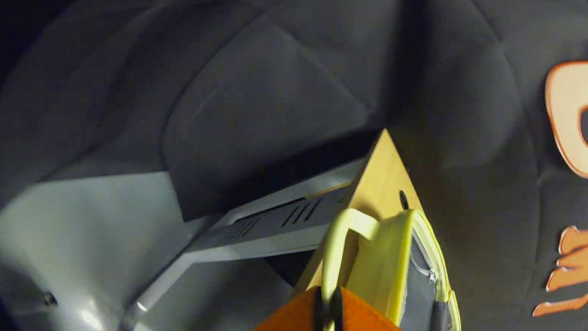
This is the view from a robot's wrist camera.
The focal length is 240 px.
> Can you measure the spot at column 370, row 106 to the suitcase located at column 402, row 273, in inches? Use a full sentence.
Measured in 3D, the distance from the spot at column 370, row 106 to the suitcase located at column 402, row 273 is 14.9 inches.
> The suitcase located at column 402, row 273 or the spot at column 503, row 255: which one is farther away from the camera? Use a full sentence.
Between the suitcase located at column 402, row 273 and the spot at column 503, row 255, the one lying at greater depth is the spot at column 503, row 255.
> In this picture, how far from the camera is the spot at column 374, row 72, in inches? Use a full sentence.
The picture puts the spot at column 374, row 72 at a depth of 16.0 inches.
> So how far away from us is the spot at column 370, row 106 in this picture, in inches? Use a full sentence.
The camera sees the spot at column 370, row 106 at a depth of 17.5 inches.
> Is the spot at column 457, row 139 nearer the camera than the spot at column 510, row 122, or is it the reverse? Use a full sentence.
Depth-wise, of the spot at column 457, row 139 and the spot at column 510, row 122, the nearer is the spot at column 510, row 122.
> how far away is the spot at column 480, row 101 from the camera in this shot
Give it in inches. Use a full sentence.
The distance between the lens and the spot at column 480, row 101 is 12.9 inches.
